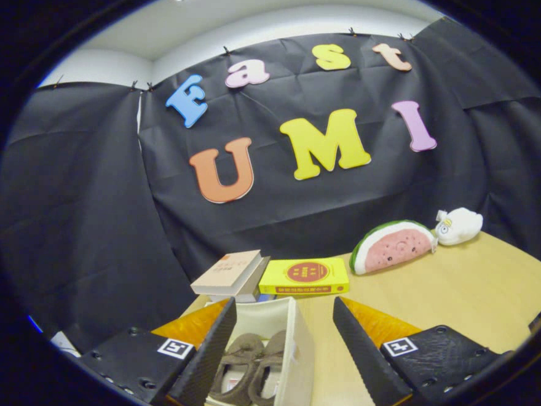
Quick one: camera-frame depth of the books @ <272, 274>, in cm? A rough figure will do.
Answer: It's about 57 centimeters away.
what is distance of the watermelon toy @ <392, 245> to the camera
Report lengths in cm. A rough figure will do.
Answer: It's about 50 centimeters away.
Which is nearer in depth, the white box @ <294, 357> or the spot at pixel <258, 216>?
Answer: The white box @ <294, 357>, I think.
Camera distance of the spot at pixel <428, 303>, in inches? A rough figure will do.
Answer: Somewhere near 11 inches.
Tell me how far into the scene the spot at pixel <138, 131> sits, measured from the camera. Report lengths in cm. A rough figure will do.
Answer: Depth: 93 centimeters.
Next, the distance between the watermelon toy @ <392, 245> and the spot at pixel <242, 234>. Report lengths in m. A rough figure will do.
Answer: It comes to 0.66 meters.
